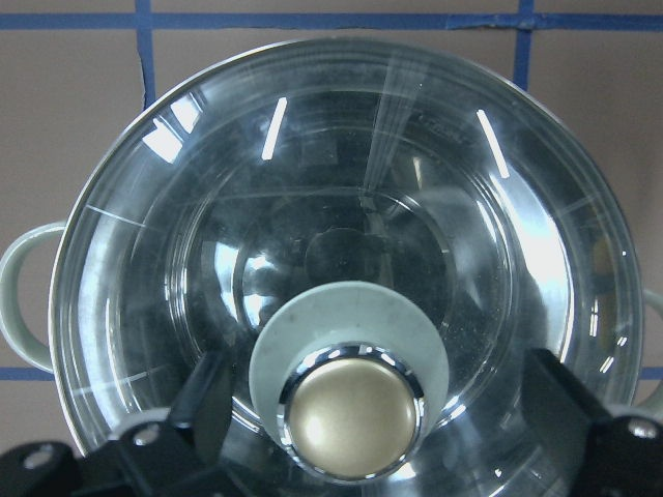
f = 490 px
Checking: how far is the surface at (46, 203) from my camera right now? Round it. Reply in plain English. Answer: Judging by eye, the surface at (46, 203) is 13 inches from the camera.
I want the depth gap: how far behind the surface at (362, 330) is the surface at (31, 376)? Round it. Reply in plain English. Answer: Measured from the camera, the surface at (31, 376) sits behind the surface at (362, 330) by 8 inches.
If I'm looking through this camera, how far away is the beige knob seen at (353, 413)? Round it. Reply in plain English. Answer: Judging by eye, the beige knob seen at (353, 413) is 5 inches from the camera.
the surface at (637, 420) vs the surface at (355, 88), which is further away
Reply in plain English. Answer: Between the surface at (637, 420) and the surface at (355, 88), the more distant from the lens is the surface at (355, 88).
